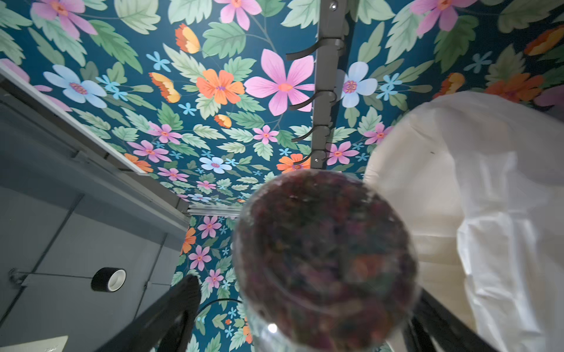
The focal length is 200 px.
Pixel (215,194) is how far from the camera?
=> About 797 mm.
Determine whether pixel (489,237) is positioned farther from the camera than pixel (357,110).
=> No.
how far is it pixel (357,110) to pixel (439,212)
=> About 219 mm.
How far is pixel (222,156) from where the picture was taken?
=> About 563 mm.
